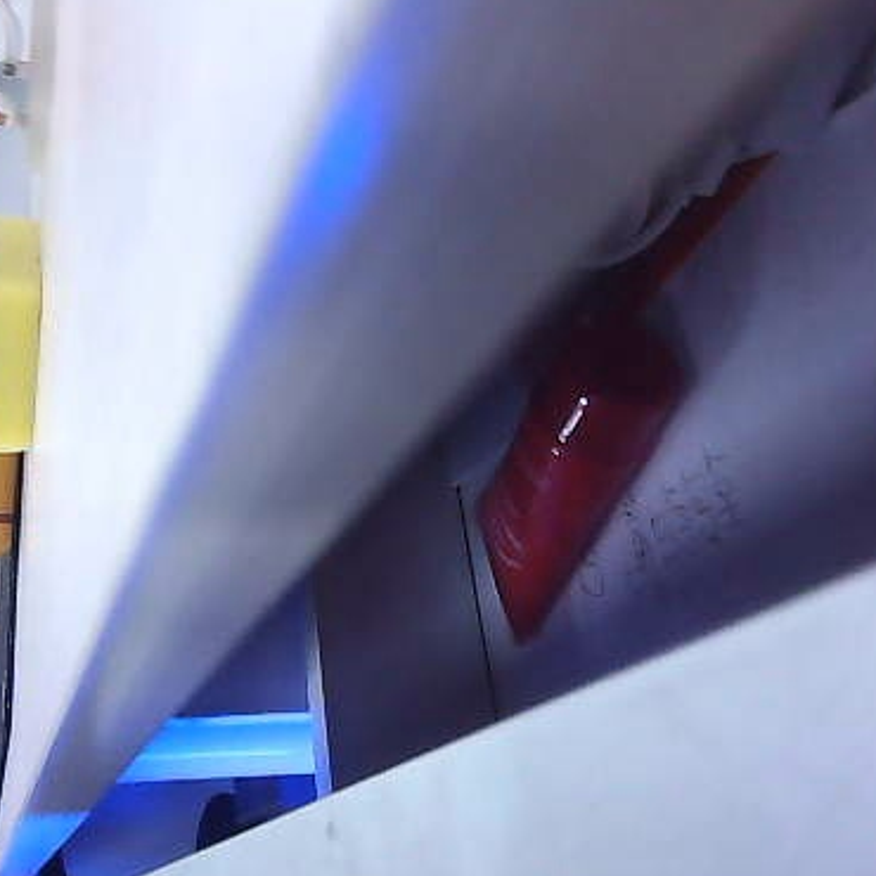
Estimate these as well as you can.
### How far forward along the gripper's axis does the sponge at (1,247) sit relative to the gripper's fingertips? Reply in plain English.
The axial distance from the jaws to the sponge at (1,247) is 0.346 metres.

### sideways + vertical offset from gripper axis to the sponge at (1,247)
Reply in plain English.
Aligning the claw with the sponge at (1,247) in the end effector's frame takes 0.116 metres to the left and 0.113 metres down.

